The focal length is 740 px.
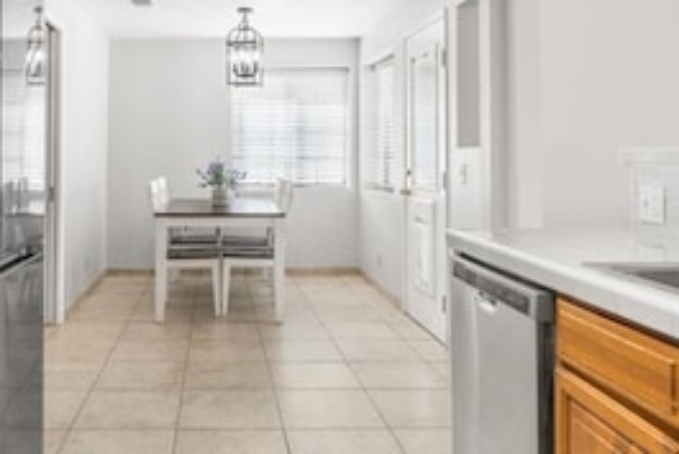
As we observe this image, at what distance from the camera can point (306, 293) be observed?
642cm

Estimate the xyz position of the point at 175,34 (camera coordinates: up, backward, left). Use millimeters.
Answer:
(1841, -6785, 1583)

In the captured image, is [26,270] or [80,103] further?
[80,103]

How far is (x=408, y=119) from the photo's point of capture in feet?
18.9

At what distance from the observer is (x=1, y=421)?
1.97m

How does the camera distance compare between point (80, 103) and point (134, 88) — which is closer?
point (80, 103)

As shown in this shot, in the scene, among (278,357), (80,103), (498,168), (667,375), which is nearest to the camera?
(667,375)

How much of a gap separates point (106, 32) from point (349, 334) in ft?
11.9

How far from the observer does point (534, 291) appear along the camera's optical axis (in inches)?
76.7

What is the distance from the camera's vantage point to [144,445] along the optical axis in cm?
301

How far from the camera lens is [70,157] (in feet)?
17.0

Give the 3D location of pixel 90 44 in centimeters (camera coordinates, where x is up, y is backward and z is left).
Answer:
(156, -598, 214)

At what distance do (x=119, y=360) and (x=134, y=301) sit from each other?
5.56ft

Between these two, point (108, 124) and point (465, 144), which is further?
point (108, 124)

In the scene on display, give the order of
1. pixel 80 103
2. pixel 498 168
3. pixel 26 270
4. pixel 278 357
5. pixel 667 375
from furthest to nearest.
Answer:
pixel 80 103
pixel 278 357
pixel 498 168
pixel 26 270
pixel 667 375

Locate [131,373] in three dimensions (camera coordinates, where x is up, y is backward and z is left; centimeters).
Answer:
(-77, -394, 112)

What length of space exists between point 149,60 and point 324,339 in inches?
144

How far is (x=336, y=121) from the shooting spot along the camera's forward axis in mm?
7470

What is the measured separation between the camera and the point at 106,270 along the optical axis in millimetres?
7008

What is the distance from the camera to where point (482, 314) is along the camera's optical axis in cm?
223

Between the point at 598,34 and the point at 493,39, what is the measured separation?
772 mm

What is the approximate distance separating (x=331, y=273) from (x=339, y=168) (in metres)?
1.04

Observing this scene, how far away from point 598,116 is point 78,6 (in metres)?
3.69
